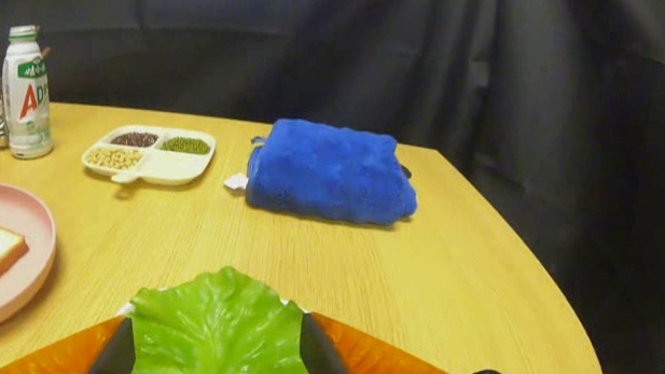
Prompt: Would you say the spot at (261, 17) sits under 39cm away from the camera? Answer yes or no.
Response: no

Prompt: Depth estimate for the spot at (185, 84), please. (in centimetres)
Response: 68.3

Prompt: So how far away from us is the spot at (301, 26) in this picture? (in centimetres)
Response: 66.7

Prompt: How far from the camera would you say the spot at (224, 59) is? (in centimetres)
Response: 67.1

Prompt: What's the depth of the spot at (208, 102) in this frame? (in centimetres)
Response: 71.8

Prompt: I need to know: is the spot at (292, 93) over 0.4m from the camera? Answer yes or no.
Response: yes

